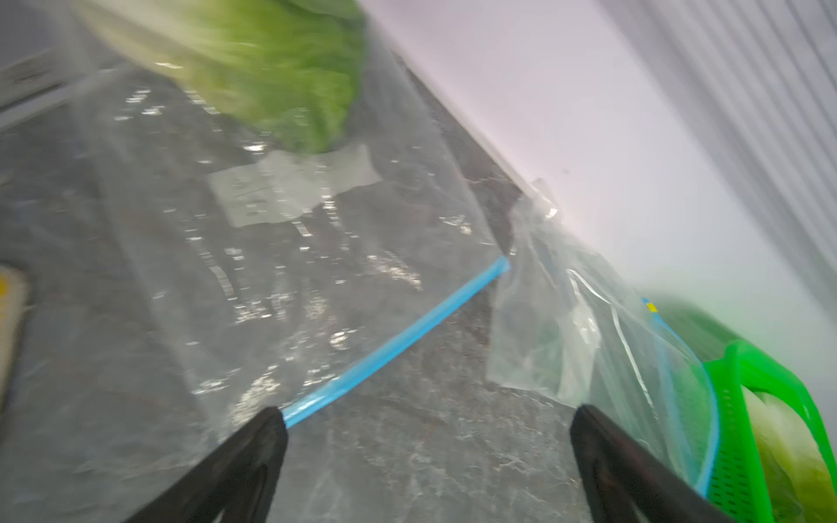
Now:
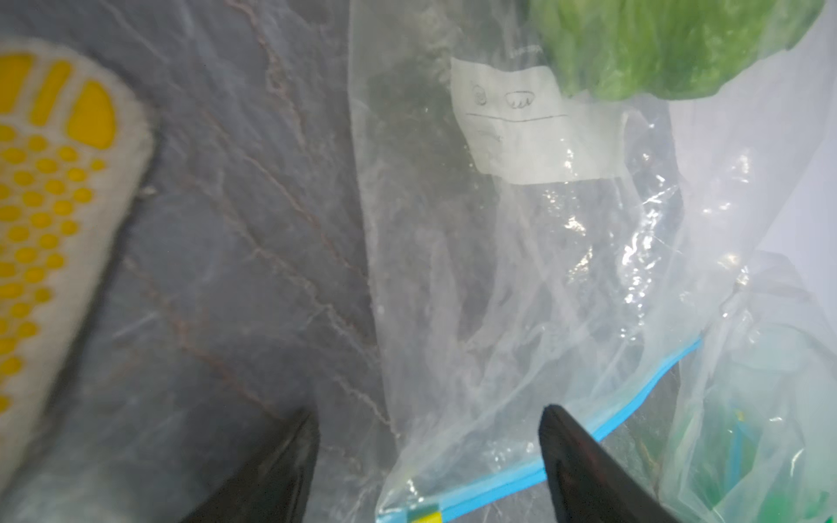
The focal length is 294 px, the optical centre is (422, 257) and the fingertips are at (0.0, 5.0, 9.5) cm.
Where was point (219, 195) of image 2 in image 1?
[70, 297]
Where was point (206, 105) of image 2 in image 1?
[54, 260]
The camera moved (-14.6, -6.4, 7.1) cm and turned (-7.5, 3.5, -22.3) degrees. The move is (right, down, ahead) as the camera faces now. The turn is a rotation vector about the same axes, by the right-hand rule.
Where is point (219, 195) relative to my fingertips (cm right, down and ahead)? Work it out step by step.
Match in image 1: (70, 297)
Lens distortion: small
Without the rotation = (70, 297) rotated by (7.5, -3.5, 22.3) degrees = (34, 107)
Disparity in x = 34 - 219 = -185 px
Pixels from centre = 34 - 422 = -388 px
Depth = (focal length · move right - pixels from centre · move ahead) / disparity = (294 · (-14.6) - (-388) · 7.1) / (-185) = (-4292.4 - (-2754.8)) / (-185) = -1537.6 / (-185) = 8.3 cm
Right of the camera = (x - centre x) · depth / focal length = (219 - 422) · 8.3 / 294 = -5.7 cm
Down from the camera = (y - centre y) · depth / focal length = (195 - 257) · 8.3 / 294 = -1.8 cm
Offset = (right, down, depth) - fingertips = (-5.7, -1.8, 8.3) - (0.0, 5.0, 9.5) = (-5.7, -6.8, -1.2) cm
Would the fingertips close on that exact spot? no
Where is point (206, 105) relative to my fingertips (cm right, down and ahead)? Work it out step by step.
Match in image 1: (54, 260)
Lens distortion: small
Without the rotation = (54, 260) rotated by (7.5, -3.5, 22.3) degrees = (25, 58)
Disparity in x = 25 - 206 = -181 px
Pixels from centre = 25 - 422 = -397 px
Depth = (focal length · move right - pixels from centre · move ahead) / disparity = (294 · (-14.6) - (-397) · 7.1) / (-181) = (-4292.4 - (-2818.7)) / (-181) = -1473.7 / (-181) = 8.1 cm
Right of the camera ≈ -6.0 cm
Down from the camera ≈ -3.9 cm
Offset = (right, down, depth) - fingertips = (-6.0, -3.9, 8.1) - (0.0, 5.0, 9.5) = (-6.0, -8.9, -1.4) cm
Would the fingertips close on that exact spot? no
